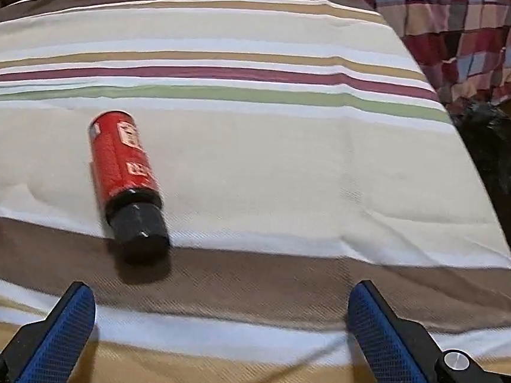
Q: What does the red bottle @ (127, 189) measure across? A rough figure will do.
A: 0.02 m
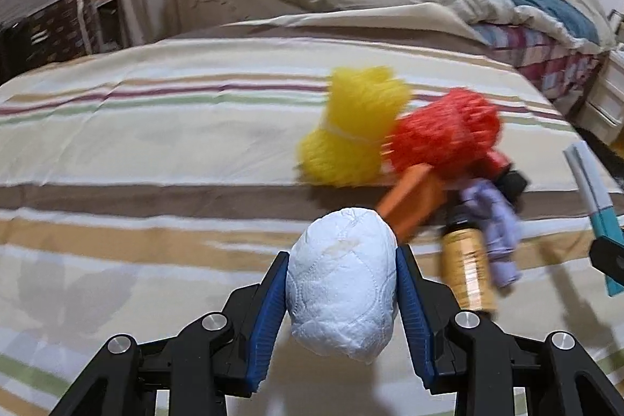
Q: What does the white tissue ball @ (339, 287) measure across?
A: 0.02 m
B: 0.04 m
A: B
